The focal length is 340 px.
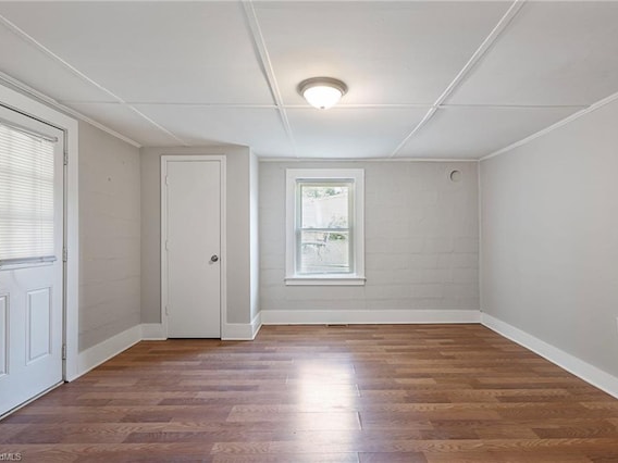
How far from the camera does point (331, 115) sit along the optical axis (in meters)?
2.93

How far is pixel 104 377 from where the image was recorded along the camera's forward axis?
3.00 meters

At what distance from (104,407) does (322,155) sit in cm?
338

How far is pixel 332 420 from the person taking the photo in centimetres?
222

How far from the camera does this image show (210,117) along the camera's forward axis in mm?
3034

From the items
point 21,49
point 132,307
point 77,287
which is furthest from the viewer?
point 132,307

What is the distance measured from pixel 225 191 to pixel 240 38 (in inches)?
94.4

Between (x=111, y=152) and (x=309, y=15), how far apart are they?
2789mm

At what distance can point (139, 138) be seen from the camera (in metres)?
3.74

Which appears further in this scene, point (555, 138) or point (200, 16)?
point (555, 138)

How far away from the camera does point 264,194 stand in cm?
464

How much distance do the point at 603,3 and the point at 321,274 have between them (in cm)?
380

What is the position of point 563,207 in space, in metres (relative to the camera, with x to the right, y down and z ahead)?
(2.32, -0.22, 3.00)

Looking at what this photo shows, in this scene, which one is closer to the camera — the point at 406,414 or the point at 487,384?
the point at 406,414

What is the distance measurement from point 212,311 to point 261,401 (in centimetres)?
176

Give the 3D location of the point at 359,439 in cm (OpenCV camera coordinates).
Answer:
(30, 124, 201)

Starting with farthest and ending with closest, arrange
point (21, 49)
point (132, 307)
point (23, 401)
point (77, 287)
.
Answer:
point (132, 307), point (77, 287), point (23, 401), point (21, 49)

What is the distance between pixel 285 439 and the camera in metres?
2.03

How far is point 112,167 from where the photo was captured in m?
3.55

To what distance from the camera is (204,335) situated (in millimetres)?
4053

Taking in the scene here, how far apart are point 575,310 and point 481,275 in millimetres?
1663

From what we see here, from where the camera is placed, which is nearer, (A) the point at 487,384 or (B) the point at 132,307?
(A) the point at 487,384

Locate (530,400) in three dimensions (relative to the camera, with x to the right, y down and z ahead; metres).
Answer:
(1.62, 1.23, 2.41)
